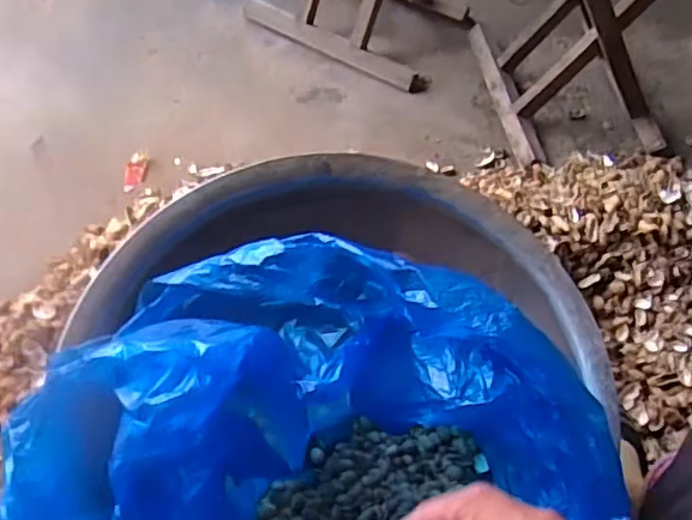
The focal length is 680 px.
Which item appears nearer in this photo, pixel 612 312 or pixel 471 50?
pixel 612 312

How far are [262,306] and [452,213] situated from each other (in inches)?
8.69

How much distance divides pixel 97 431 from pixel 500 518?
0.278 meters

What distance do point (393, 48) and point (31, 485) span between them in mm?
880

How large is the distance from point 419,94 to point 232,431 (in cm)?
72.8

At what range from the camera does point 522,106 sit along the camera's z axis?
1.002 meters

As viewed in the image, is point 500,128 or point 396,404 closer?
point 396,404

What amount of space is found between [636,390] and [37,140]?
0.865 m

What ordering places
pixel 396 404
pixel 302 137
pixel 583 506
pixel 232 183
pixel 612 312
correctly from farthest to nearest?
1. pixel 302 137
2. pixel 612 312
3. pixel 232 183
4. pixel 396 404
5. pixel 583 506

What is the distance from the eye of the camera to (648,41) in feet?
3.513

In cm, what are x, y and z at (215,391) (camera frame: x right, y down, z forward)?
(-7.9, 8.1, 42.3)

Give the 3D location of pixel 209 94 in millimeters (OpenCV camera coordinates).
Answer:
(-200, -247, 1047)

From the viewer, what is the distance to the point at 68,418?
18.46 inches

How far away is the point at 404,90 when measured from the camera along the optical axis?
106.9 centimetres

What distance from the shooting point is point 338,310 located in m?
0.506

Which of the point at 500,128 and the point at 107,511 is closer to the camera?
the point at 107,511

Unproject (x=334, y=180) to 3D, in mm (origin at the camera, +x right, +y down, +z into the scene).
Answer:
(-9, -74, 640)

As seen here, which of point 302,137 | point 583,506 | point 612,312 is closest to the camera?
point 583,506

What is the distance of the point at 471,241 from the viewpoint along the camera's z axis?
0.639m

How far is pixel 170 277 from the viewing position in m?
0.522

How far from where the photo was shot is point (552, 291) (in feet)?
1.974

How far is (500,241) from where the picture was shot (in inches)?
24.53

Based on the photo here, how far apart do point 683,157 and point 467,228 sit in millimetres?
566
